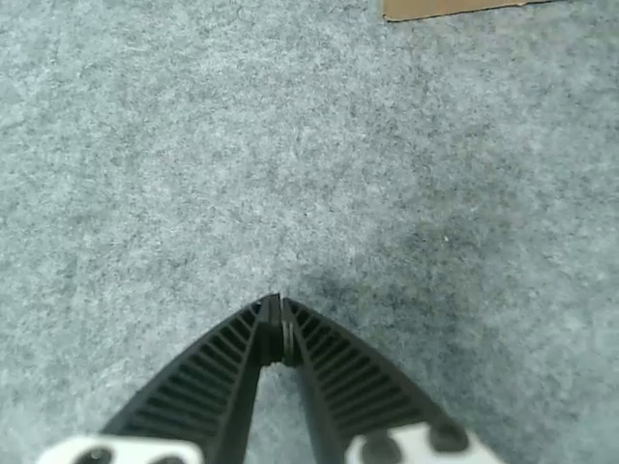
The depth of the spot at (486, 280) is 16.7 cm.
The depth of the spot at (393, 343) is 16.1 cm.
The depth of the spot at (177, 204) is 18.3 cm.
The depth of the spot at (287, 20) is 21.6 cm.
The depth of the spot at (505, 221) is 17.6 cm.
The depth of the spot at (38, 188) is 18.7 cm.
